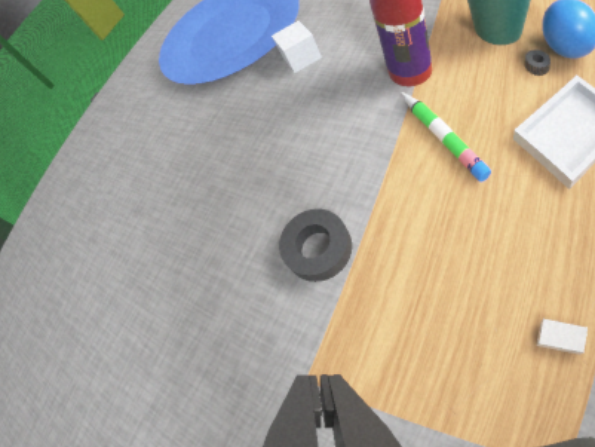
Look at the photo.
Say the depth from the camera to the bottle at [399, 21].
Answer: roughly 0.360 m
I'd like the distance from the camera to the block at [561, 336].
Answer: roughly 0.281 m
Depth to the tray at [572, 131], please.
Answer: roughly 0.352 m
